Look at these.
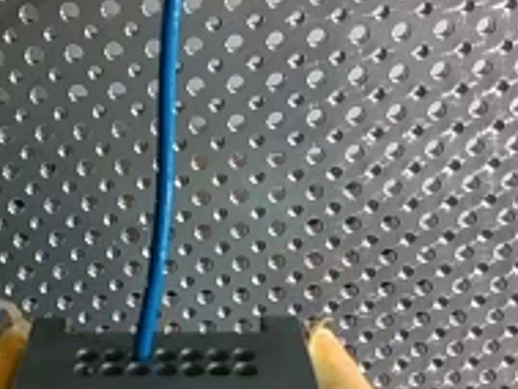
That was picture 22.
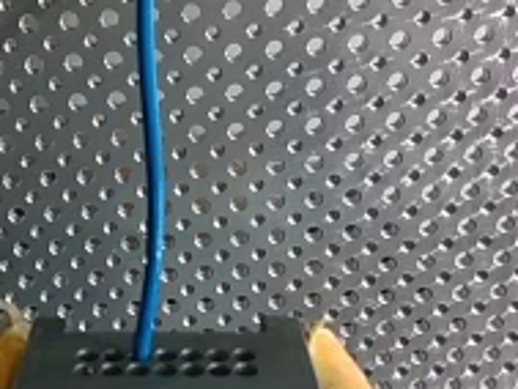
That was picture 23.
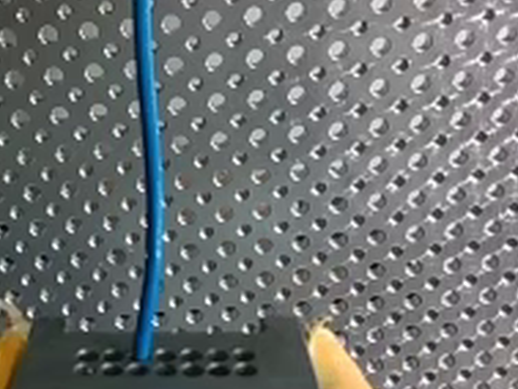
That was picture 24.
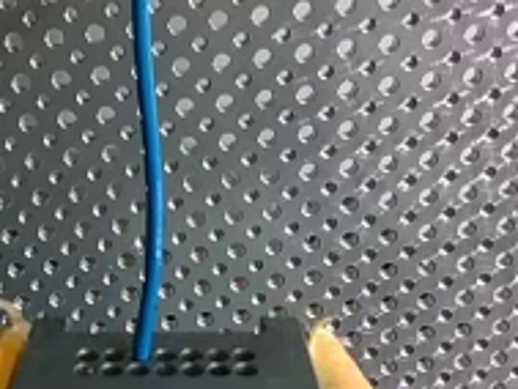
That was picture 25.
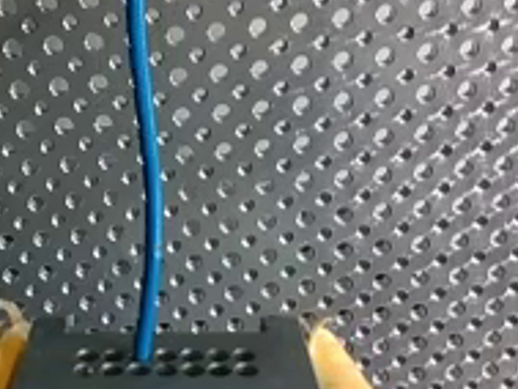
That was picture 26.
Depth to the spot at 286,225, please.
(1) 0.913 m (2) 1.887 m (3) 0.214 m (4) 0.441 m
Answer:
(4) 0.441 m
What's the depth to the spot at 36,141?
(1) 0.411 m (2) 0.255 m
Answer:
(1) 0.411 m
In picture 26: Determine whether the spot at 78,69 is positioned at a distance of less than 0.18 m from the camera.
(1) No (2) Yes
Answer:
(1) No
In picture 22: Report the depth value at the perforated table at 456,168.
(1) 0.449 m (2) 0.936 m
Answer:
(1) 0.449 m
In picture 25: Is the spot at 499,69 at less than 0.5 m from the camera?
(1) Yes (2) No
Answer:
(1) Yes
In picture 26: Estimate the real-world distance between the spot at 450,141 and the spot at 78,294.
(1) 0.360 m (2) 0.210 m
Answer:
(2) 0.210 m
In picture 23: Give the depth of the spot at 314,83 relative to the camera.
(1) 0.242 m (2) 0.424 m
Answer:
(2) 0.424 m
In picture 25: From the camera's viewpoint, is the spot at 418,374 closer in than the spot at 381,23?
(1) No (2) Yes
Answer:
(1) No
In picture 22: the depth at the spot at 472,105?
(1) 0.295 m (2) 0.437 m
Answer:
(2) 0.437 m
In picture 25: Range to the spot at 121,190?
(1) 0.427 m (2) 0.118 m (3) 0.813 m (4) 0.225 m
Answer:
(1) 0.427 m
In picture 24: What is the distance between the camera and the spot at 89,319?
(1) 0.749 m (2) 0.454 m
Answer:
(2) 0.454 m
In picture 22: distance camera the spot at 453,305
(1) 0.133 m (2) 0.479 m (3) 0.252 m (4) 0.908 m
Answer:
(2) 0.479 m
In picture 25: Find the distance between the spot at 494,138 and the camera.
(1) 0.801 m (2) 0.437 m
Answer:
(2) 0.437 m
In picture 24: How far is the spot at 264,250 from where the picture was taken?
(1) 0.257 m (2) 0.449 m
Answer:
(2) 0.449 m
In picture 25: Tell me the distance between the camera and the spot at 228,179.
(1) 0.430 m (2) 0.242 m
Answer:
(1) 0.430 m
